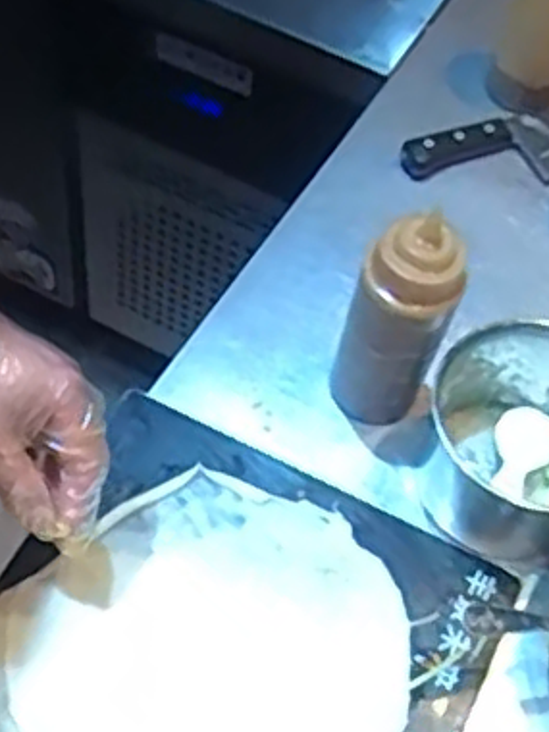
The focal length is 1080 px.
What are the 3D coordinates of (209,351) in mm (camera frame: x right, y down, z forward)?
(-49, -10, 810)

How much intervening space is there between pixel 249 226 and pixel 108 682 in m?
0.696

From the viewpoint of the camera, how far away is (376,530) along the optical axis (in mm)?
719

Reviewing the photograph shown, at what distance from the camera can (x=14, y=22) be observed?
1.288m

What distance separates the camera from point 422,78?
1.013 m

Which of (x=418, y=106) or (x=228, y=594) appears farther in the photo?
(x=418, y=106)

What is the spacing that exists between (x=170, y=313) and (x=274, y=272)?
627mm

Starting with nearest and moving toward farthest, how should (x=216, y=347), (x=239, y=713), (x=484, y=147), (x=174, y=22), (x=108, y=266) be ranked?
1. (x=239, y=713)
2. (x=216, y=347)
3. (x=484, y=147)
4. (x=174, y=22)
5. (x=108, y=266)

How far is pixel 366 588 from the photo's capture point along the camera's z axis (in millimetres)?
697

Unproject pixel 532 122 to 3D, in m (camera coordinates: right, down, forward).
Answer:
(0.223, -0.210, 0.980)

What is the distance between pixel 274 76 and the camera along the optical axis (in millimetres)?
1069

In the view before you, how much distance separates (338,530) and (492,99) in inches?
18.61

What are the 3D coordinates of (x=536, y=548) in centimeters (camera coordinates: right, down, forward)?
(17.9, 12.5, 74.5)

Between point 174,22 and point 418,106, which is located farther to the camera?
point 174,22

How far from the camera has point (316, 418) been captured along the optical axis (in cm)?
80.6

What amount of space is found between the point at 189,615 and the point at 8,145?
0.908 meters

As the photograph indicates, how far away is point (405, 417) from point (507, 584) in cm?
14.3

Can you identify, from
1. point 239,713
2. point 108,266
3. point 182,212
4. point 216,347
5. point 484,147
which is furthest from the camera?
point 108,266

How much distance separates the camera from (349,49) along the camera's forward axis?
100.9cm

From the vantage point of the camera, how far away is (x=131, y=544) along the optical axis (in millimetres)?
697

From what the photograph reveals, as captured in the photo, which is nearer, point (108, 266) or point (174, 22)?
point (174, 22)

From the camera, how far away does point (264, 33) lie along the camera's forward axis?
1051 mm

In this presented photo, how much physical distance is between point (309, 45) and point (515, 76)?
18.7 cm
